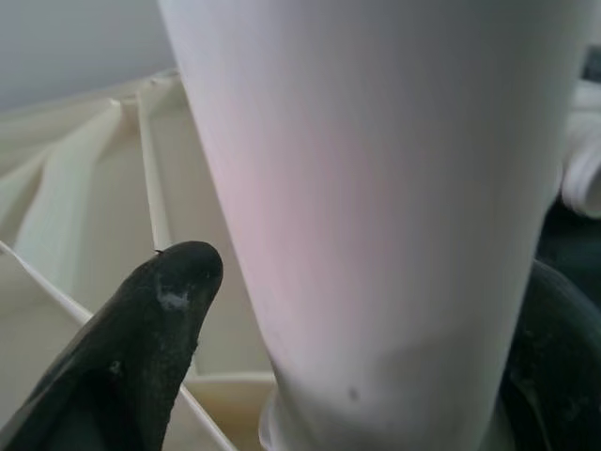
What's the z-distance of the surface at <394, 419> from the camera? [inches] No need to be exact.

2 in

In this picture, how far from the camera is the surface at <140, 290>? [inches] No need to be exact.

3 in

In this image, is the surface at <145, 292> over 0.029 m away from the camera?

yep

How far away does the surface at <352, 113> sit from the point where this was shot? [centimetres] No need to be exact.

4 cm

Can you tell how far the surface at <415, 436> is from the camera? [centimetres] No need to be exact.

6 cm

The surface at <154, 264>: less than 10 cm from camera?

yep

